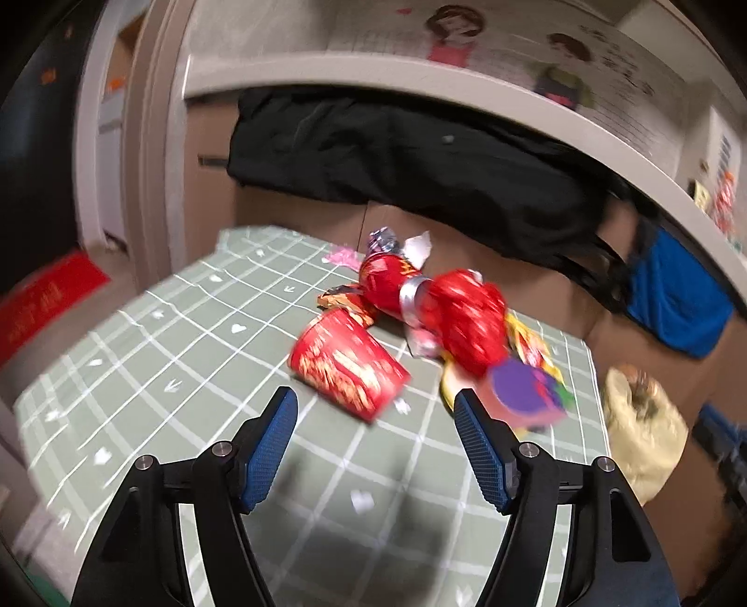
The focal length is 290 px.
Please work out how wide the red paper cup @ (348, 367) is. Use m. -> Probably around 0.085 metres.
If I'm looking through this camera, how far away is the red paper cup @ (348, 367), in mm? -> About 209 millimetres from the camera.
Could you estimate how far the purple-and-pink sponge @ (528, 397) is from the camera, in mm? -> I'd estimate 219 millimetres.
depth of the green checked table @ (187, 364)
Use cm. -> Estimated at 22.5 centimetres.
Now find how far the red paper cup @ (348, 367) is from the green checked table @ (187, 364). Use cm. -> Approximately 15.7 centimetres.
